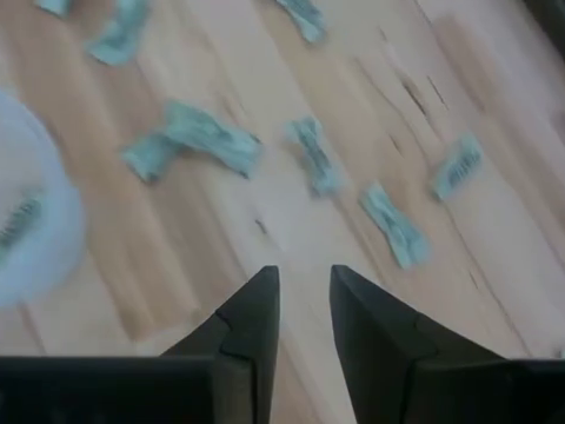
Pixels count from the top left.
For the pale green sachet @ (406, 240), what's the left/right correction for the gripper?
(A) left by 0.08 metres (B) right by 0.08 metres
(B)
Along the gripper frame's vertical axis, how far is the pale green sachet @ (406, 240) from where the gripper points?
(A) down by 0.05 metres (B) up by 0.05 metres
(A)
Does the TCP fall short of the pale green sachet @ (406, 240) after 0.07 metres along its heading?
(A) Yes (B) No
(A)
